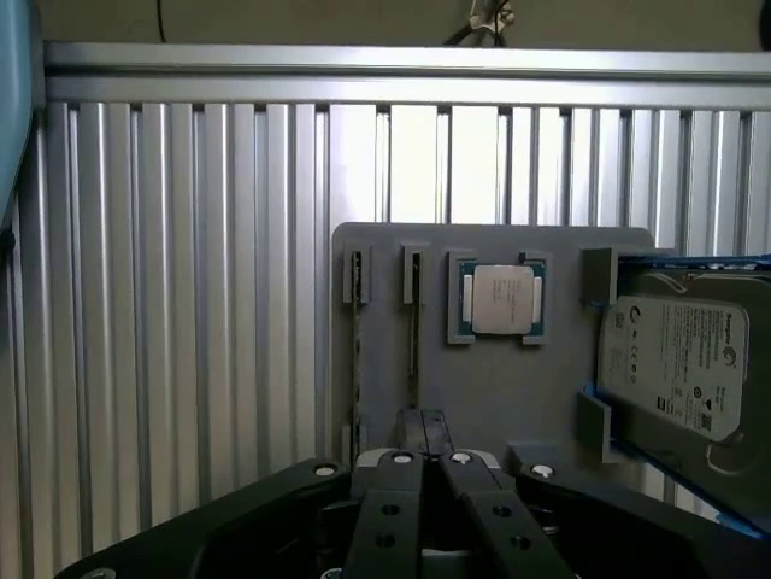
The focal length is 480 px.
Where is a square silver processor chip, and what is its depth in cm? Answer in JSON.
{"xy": [501, 310], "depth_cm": 29.3}
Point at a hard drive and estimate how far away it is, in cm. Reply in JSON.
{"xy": [683, 364], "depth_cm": 22.2}
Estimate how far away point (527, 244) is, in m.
0.31
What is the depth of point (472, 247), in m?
0.30
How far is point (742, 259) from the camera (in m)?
0.19
